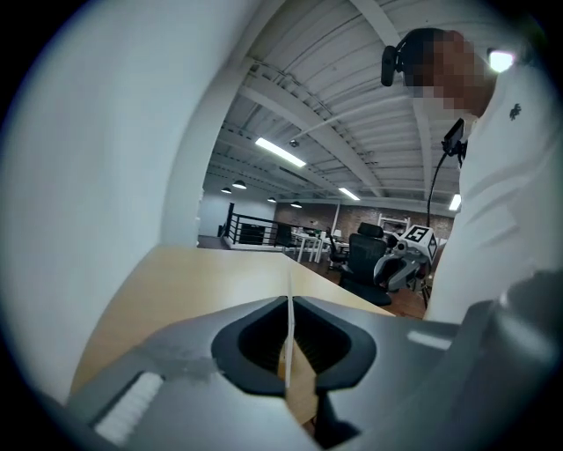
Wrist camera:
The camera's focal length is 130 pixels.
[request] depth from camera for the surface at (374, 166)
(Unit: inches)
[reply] About 113.8in.
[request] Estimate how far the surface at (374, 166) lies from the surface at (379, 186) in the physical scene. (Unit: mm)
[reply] About 952mm.
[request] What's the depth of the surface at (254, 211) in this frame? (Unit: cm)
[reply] About 523.7cm.
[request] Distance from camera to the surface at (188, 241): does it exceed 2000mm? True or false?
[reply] False.
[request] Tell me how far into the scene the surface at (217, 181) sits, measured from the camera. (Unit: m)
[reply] About 4.835m.
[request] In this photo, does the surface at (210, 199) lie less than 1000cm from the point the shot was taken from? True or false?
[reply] True.
